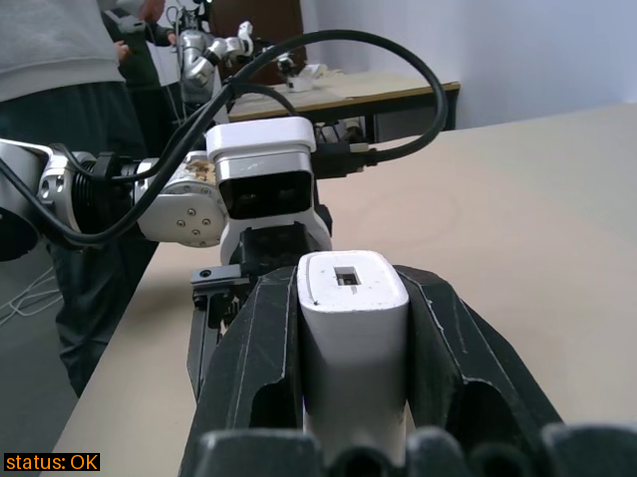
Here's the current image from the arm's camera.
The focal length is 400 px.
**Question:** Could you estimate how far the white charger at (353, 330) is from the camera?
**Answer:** 72mm

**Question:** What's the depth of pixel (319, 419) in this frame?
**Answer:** 79mm

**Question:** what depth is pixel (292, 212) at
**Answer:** 206mm

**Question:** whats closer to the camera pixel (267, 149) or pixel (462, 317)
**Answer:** pixel (462, 317)

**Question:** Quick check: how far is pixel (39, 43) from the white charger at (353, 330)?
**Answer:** 1064mm

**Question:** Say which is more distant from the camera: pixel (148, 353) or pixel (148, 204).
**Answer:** pixel (148, 353)

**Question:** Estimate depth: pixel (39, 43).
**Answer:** 830mm

